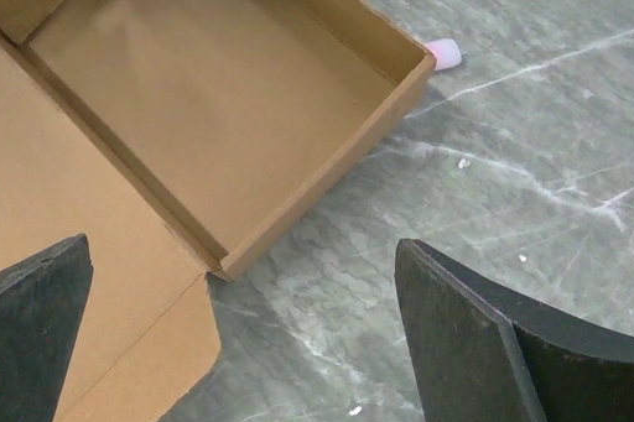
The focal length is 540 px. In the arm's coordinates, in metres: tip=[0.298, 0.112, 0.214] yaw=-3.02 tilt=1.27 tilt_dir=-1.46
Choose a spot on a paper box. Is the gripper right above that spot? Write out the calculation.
Paper box: at (156, 82)
Going straight down, the gripper lands at: (246, 341)
Gap right in the image ~ -0.070 m
Gap up in the image ~ 0.187 m
Image right, in the arm's axes = (cos(yaw), sin(yaw)) = (cos(-3.02), sin(-3.02)) = (-0.993, -0.121)
Image up, in the arm's axes = (-sin(yaw), cos(yaw)) = (0.121, -0.993)
Move = gap right * image right + gap up * image up = -0.070 * (-0.993, -0.121) + 0.187 * (0.121, -0.993) = (0.092, -0.177) m
Goal = tip + move = (0.298, 0.112) + (0.092, -0.177) = (0.390, -0.065) m
Length of the move = sqrt(0.092**2 + (-0.177)**2) = 0.199 m
Lined up (within 0.02 m)? 0.199 >= 0.02, so no
